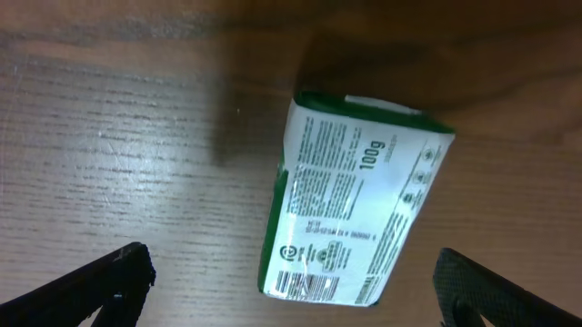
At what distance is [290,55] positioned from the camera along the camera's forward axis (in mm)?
110

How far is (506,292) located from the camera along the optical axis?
0.063 meters

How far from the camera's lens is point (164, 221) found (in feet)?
0.454

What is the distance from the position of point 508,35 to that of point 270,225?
0.381 ft

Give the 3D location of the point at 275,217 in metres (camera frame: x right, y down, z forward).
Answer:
(-0.005, 0.021, 0.110)

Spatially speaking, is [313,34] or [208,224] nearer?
[313,34]

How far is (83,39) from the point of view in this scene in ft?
0.342

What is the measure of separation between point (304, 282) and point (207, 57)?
0.096 metres

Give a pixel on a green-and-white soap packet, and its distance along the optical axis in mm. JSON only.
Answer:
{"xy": [350, 211], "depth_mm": 108}

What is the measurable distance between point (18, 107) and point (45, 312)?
0.090m

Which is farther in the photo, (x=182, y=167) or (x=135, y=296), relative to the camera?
(x=182, y=167)

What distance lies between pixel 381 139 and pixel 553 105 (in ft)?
0.292

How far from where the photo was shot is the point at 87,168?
0.410ft

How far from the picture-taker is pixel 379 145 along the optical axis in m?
0.095

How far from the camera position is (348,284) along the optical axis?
0.122m

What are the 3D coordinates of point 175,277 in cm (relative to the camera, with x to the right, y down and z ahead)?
(-5.9, 6.0, 15.3)

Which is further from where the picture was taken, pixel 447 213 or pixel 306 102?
pixel 447 213

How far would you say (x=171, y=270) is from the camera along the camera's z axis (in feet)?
0.495
